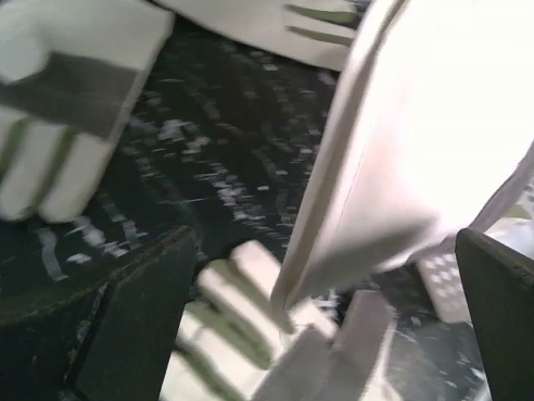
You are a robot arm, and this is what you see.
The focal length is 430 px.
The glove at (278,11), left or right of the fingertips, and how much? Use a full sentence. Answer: Lining my fingers up with the glove at (278,11) takes a sideways move of 60 mm to the left.
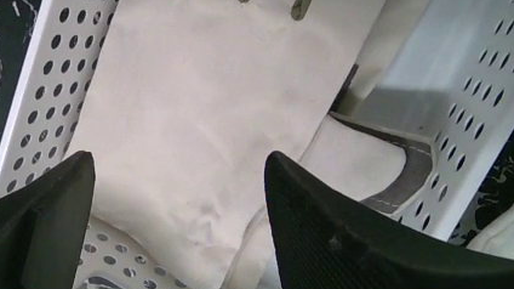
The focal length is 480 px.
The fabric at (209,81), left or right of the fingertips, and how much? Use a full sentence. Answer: Lining my fingers up with the fabric at (209,81) takes a sideways move of 15 mm to the right.
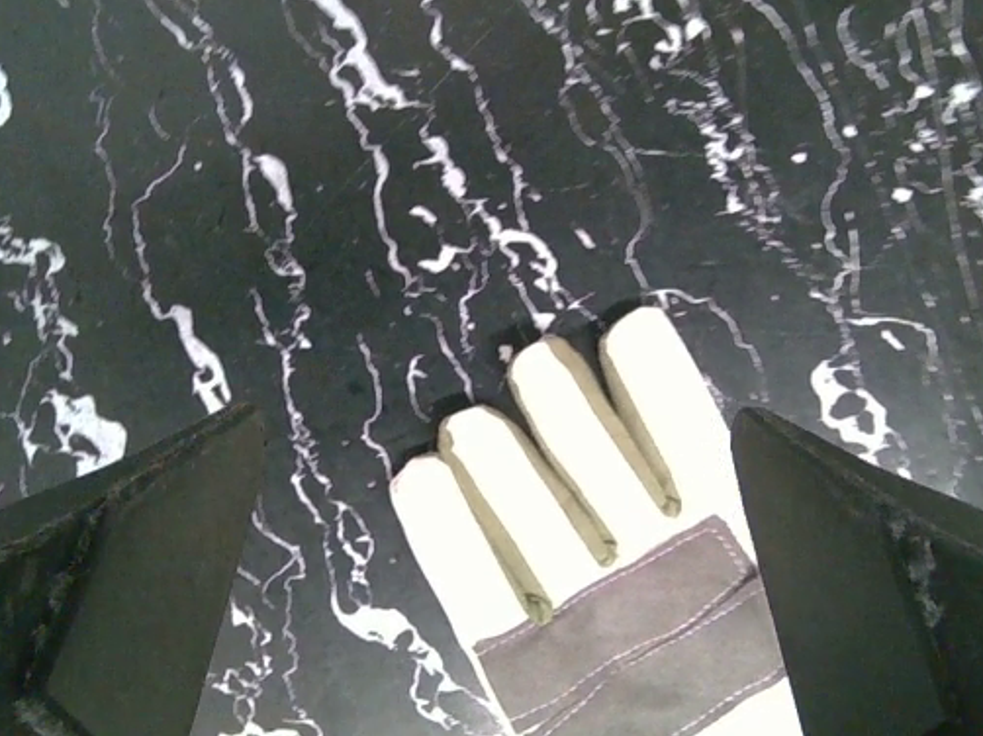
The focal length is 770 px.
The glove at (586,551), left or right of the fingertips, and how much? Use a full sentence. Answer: Lining my fingers up with the glove at (586,551) takes a sideways move of 35 mm to the right.
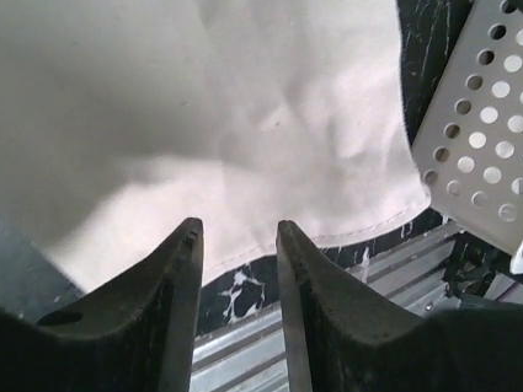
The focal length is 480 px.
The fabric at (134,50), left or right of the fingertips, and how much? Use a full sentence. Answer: Lining my fingers up with the fabric at (134,50) takes a sideways move of 31 mm to the left.
